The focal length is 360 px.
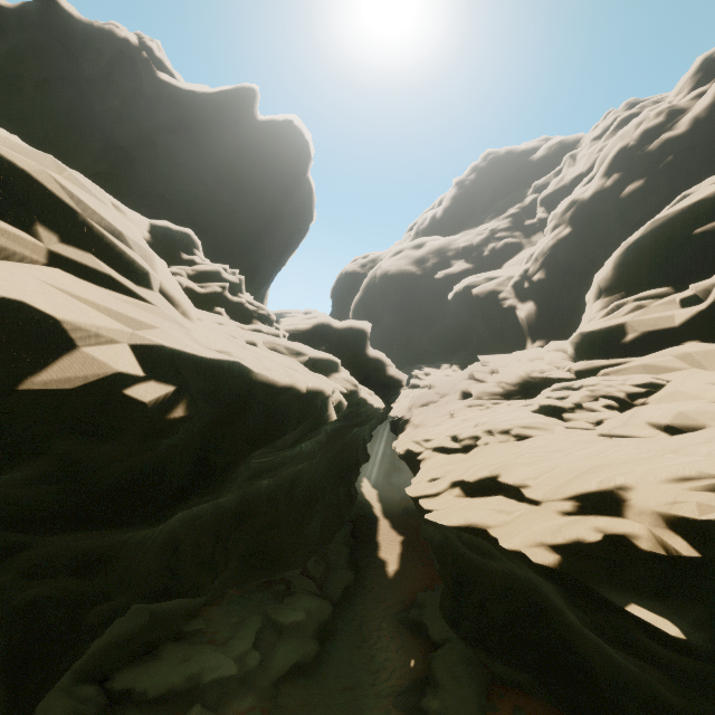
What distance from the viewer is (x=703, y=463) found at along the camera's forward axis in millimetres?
5859

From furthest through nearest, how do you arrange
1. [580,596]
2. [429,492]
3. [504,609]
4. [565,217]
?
[565,217] → [504,609] → [429,492] → [580,596]

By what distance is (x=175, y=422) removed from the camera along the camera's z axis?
388cm

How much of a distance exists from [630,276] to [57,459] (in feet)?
82.6

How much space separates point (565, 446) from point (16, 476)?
1326 centimetres

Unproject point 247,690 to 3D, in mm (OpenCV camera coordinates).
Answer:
(-4211, 12761, 13680)

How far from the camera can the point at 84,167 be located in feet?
99.3

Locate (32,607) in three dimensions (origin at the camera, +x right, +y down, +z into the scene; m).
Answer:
(-6.34, 4.88, 6.99)

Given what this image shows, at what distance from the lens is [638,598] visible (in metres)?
5.28

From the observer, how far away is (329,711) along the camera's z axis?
47.2 feet

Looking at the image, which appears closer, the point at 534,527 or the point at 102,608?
the point at 534,527

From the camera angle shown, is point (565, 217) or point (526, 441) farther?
point (565, 217)

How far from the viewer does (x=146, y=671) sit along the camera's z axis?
1305 centimetres

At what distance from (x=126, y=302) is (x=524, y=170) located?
304ft

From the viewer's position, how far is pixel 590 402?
14.7 meters

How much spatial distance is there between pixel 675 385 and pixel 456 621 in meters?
12.0

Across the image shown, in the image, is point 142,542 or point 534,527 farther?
point 142,542

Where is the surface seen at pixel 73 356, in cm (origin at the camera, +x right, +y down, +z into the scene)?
(-240, 0, 301)

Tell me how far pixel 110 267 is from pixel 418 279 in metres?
65.0

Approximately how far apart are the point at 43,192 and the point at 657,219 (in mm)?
24959

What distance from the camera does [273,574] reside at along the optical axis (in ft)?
57.7

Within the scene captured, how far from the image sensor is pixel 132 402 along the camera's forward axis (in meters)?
3.39

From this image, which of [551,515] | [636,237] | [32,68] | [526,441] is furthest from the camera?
[32,68]
